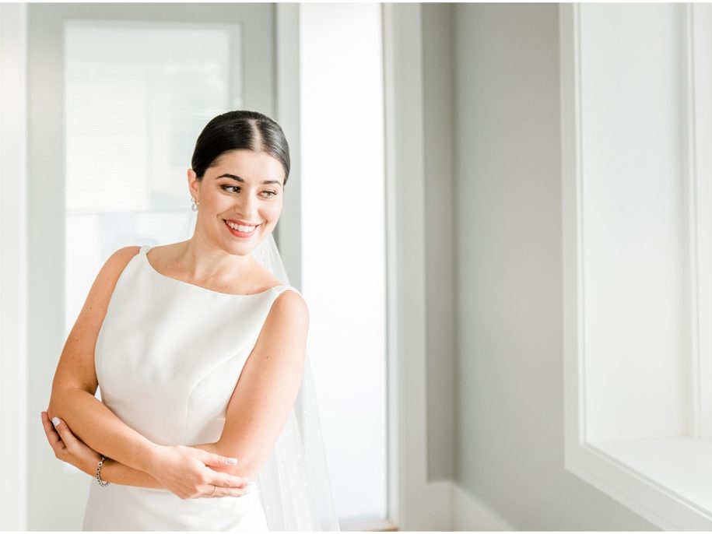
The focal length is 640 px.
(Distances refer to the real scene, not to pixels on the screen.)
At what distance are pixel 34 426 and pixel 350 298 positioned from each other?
133cm

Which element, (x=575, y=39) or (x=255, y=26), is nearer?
(x=575, y=39)

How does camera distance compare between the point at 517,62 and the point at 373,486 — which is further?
the point at 373,486

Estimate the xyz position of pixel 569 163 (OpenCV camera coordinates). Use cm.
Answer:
(64, -31, 192)

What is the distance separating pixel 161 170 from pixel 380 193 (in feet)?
2.93

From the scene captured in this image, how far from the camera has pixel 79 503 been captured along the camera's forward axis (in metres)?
2.47

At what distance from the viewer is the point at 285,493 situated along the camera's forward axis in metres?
1.39

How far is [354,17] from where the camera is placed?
104 inches

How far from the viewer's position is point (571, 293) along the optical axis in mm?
1925

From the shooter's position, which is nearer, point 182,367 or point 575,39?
point 182,367

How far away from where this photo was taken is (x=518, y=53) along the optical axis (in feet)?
7.25

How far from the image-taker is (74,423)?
112cm

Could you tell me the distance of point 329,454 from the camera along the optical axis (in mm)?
2674

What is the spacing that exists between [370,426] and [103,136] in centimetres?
160

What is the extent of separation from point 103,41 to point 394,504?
2.21 metres

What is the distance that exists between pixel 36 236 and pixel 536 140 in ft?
6.14

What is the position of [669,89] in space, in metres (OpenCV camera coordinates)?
(0.93, -0.53, 1.91)

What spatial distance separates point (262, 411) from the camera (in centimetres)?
108

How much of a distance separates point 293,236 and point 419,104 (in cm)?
75

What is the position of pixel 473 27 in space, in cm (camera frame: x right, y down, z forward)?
(46, -94, 252)

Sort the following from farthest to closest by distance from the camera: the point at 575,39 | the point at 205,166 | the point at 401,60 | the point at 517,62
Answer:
the point at 401,60 → the point at 517,62 → the point at 575,39 → the point at 205,166

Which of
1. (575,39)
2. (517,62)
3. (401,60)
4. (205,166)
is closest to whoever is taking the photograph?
(205,166)

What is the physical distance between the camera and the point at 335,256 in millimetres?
2628
